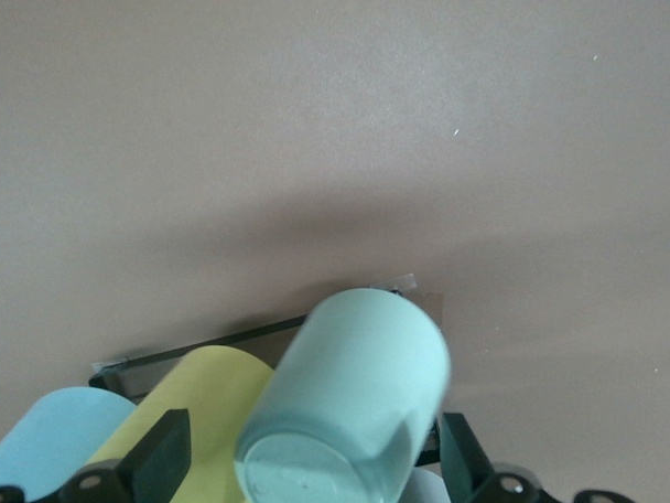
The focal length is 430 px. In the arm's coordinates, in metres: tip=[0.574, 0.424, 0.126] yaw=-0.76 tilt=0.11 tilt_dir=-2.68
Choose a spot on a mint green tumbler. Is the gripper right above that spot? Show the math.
Mint green tumbler: pixel (346, 408)
Spot straight below the gripper: (319, 421)
Offset right in the picture ≈ 0.011 m
Offset up in the picture ≈ 0.017 m
Picture right, in the arm's axes = (cos(yaw), sin(yaw)) = (cos(-0.76), sin(-0.76)) = (0.725, -0.689)
Picture up, in the arm's axes = (-sin(yaw), cos(yaw)) = (0.689, 0.725)
Move = offset right * picture right + offset up * picture up = 0.011 * (0.725, -0.689) + 0.017 * (0.689, 0.725) = (0.020, 0.005) m
Goal = tip + move = (0.574, 0.424) + (0.020, 0.005) = (0.594, 0.429) m
Length of the move = sqrt(0.020^2 + 0.005^2) = 0.021 m
Lined up (within 0.02 m)? 0.021 >= 0.02, so no
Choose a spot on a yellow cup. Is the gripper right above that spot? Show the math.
Yellow cup: pixel (201, 408)
Spot straight below the gripper: (319, 421)
Offset right in the picture ≈ -0.049 m
Offset up in the picture ≈ 0.001 m
Picture right, in the arm's axes = (cos(yaw), sin(yaw)) = (cos(-0.76), sin(-0.76)) = (0.725, -0.689)
Picture up, in the arm's axes = (-sin(yaw), cos(yaw)) = (0.689, 0.725)
Move = offset right * picture right + offset up * picture up = -0.049 * (0.725, -0.689) + 0.001 * (0.689, 0.725) = (-0.035, 0.034) m
Goal = tip + move = (0.574, 0.424) + (-0.035, 0.034) = (0.539, 0.458) m
Length of the move = sqrt((-0.035)^2 + 0.034^2) = 0.049 m
Lined up (within 0.02 m)? 0.049 >= 0.02, so no
